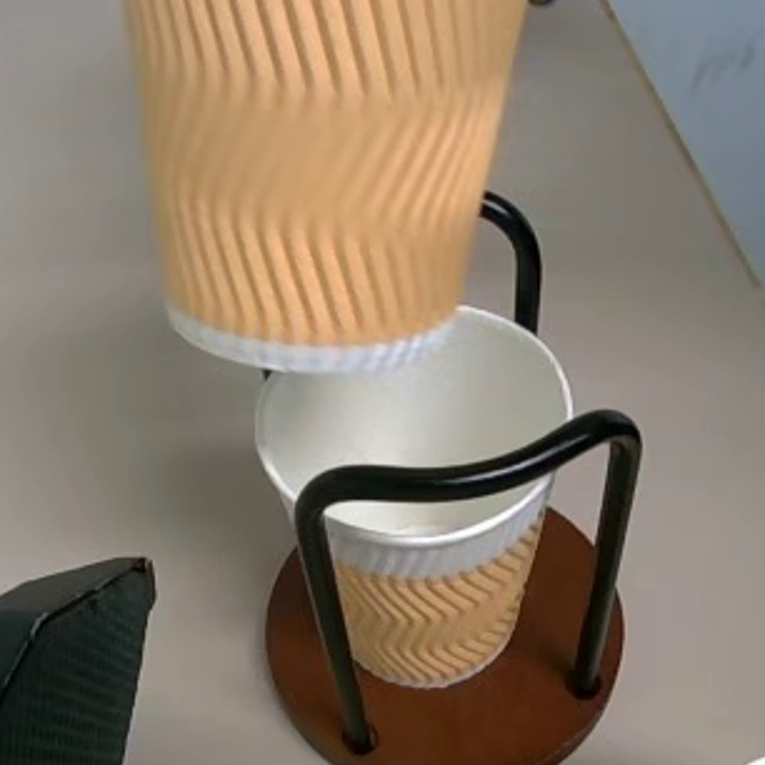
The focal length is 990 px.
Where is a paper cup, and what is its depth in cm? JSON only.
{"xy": [321, 48], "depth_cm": 14.3}
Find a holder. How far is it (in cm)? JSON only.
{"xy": [488, 733], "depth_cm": 27.6}
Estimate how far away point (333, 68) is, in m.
0.145
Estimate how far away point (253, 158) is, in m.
0.156
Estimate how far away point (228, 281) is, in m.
0.172
